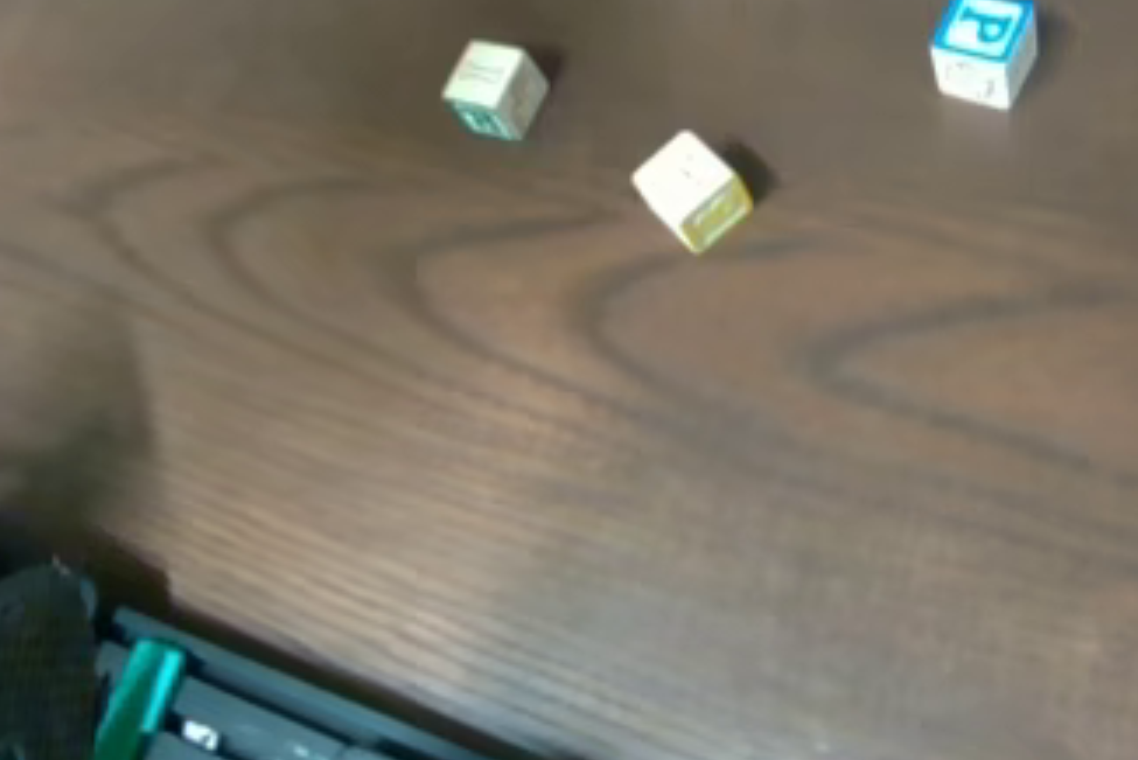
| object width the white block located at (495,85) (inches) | 1.6 |
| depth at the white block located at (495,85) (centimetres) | 49.1 |
